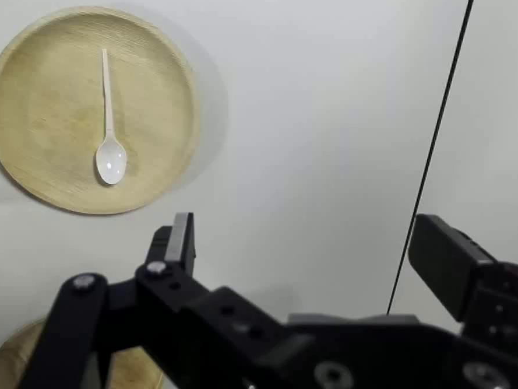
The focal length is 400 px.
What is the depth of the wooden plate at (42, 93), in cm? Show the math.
Physical size ~ 25.1 cm
Edges: (91, 7), (91, 213)
Apparent size = 213 - 7 = 206 px
Depth = focal length * physical size / apparent size = 400 * 25.1 / 206 = 48.7 cm
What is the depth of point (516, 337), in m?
0.08
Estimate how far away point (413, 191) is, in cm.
67.1
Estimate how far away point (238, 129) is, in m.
0.55
